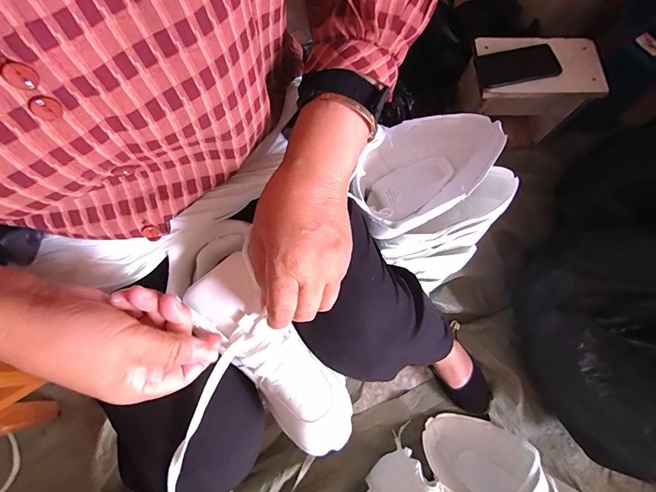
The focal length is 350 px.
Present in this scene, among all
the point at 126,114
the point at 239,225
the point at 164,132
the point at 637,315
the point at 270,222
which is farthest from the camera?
the point at 637,315

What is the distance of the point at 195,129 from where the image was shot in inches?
8.83

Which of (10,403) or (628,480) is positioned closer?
(10,403)

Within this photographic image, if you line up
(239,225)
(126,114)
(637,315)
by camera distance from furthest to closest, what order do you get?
(637,315), (239,225), (126,114)

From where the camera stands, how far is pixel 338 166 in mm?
282

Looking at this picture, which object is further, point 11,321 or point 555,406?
point 555,406

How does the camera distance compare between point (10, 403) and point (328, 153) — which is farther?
point (10, 403)

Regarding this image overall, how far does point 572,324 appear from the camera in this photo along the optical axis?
63.3 centimetres

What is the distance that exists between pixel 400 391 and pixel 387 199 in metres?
0.44

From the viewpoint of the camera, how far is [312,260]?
10.10 inches

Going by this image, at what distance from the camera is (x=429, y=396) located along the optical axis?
742 millimetres

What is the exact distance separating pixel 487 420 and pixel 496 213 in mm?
470

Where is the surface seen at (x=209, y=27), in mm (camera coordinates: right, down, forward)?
(-65, -120, 186)

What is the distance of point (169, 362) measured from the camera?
24.9 cm

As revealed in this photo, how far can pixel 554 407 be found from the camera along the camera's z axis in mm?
673

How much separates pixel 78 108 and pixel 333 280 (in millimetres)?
195

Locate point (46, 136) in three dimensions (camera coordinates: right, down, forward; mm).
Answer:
(-145, -56, 175)

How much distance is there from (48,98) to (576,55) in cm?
91.6

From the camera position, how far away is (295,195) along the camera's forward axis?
0.27 meters

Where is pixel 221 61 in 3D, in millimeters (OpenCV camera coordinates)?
(-64, -111, 203)

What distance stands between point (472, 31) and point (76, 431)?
1.18 metres

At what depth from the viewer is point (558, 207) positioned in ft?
2.60

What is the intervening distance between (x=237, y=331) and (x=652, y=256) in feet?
2.30
